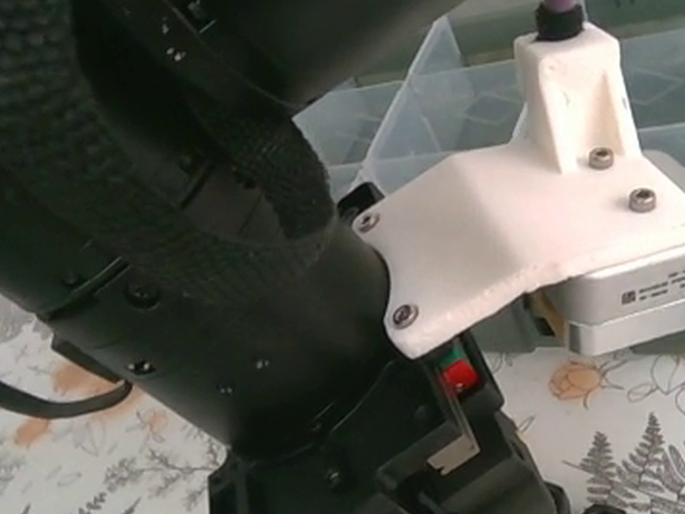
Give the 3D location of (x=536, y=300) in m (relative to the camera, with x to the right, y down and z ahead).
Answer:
(0.044, 0.010, 0.168)

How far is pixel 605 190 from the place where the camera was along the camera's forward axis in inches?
6.32

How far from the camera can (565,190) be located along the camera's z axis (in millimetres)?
164

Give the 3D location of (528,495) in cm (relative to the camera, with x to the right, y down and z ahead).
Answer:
(4.1, 5.3, 16.2)

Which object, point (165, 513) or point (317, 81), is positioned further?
point (165, 513)

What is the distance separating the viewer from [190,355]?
0.145 metres

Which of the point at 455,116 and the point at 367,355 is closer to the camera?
the point at 367,355

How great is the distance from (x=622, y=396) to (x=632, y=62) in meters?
0.150

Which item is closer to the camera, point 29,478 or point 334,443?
point 334,443

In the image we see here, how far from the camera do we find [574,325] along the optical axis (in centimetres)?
15.7

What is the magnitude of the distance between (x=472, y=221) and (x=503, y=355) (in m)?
0.150

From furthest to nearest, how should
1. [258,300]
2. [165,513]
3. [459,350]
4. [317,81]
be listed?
[165,513], [459,350], [258,300], [317,81]

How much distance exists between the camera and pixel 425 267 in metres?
0.164

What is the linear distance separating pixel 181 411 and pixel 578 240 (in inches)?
3.52

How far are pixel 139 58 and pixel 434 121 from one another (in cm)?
27.5

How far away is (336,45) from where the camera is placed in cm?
10.9

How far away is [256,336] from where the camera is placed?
145 mm

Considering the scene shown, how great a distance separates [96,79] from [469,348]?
0.307 ft

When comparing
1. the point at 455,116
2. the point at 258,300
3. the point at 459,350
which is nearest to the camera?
the point at 258,300

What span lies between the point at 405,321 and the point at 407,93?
235mm

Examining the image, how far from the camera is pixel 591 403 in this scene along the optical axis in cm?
26.7

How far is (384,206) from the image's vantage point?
18.8 centimetres

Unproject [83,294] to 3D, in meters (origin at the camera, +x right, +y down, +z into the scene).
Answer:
(-0.044, 0.007, 0.134)
